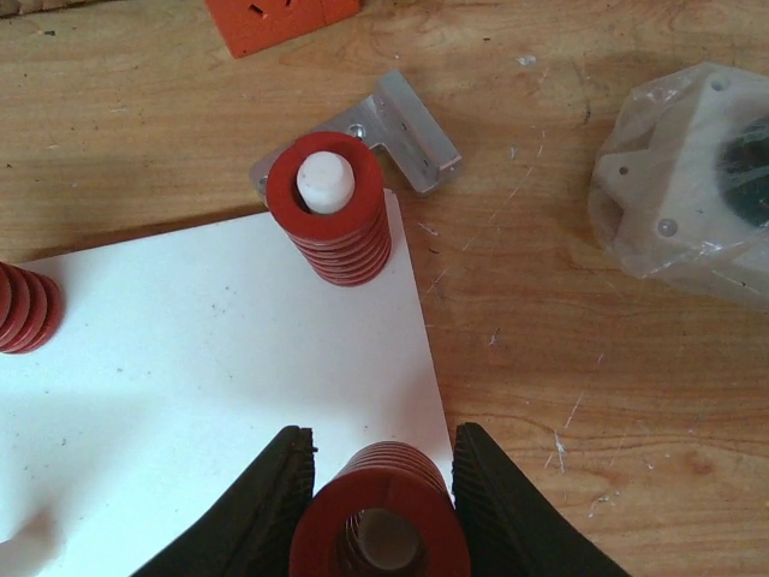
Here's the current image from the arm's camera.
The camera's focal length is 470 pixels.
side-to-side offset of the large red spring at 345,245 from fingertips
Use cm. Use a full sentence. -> The side offset from the fingertips to the large red spring at 345,245 works out to 1.1 centimeters left.
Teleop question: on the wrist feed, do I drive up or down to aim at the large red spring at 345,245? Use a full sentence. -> To point straight at the large red spring at 345,245, the robot's hand shifts in its camera picture up.
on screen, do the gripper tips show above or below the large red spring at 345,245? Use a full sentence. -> In the image, the gripper tips are below the large red spring at 345,245.
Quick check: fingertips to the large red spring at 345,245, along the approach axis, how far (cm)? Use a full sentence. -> The gripper's remaining advance to be level with the large red spring at 345,245 is 4.3 centimeters.
